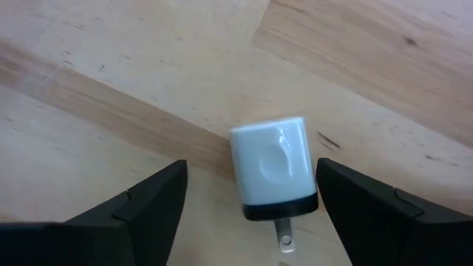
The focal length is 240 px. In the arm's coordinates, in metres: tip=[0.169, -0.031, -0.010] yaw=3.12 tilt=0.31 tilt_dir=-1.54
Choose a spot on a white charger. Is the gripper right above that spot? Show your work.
White charger: pixel (270, 145)
Spot straight below the gripper: (259, 173)
Gap right in the image ≈ 0.003 m
Gap up in the image ≈ 0.015 m
Image right, in the arm's axes = (cos(yaw), sin(yaw)) = (cos(3.12), sin(3.12)) = (-1.000, 0.022)
Image up, in the arm's axes = (-sin(yaw), cos(yaw)) = (-0.022, -1.000)
Move = gap right × image right + gap up × image up = 0.003 × (-1.000, 0.022) + 0.015 × (-0.022, -1.000) = (-0.003, -0.015) m
Goal = tip + move = (0.169, -0.031) + (-0.003, -0.015) = (0.166, -0.046) m
Length of the move = √((-0.003)² + (-0.015)²) = 0.015 m
Lined up (within 0.02 m)? 0.015 < 0.02, so yes
